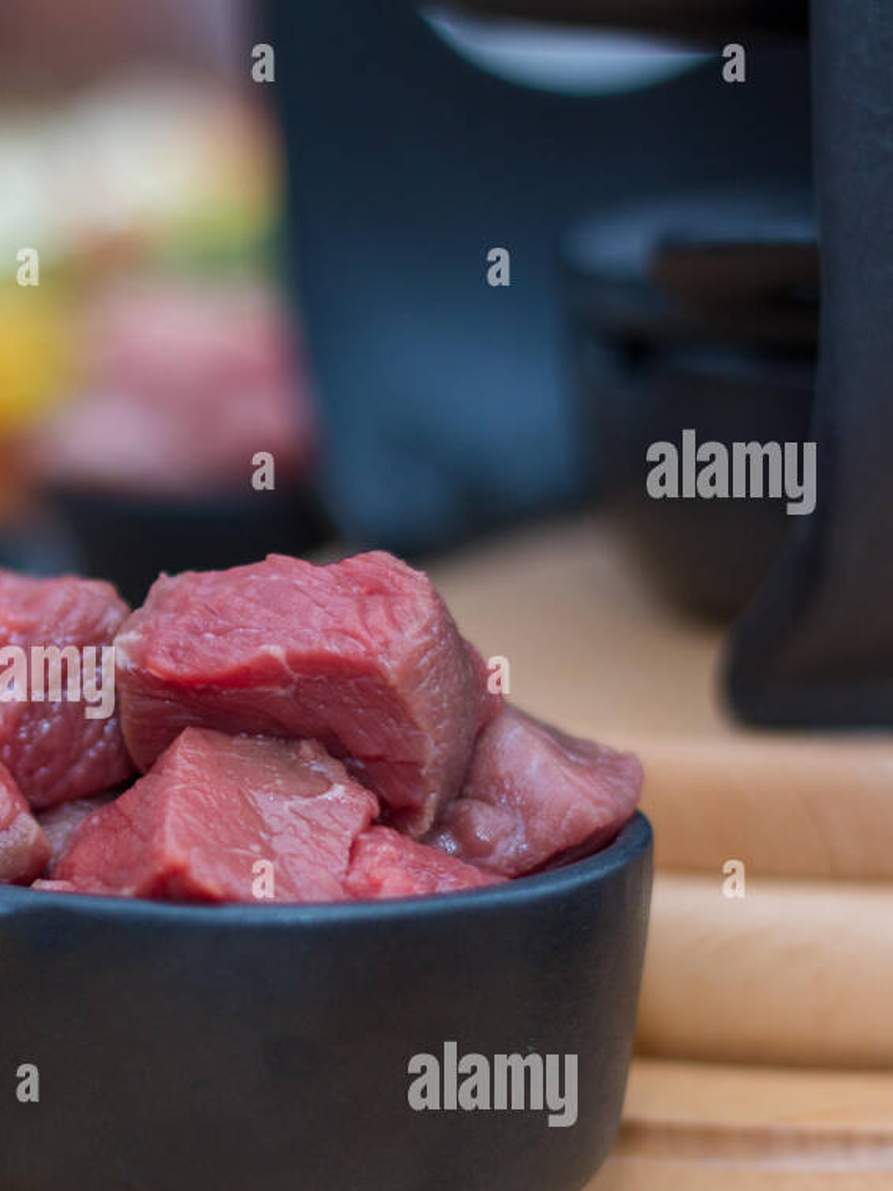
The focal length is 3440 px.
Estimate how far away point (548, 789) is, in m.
0.33
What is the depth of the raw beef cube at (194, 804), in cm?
32.4
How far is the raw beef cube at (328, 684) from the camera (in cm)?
33.0
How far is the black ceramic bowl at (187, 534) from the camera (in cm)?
51.3
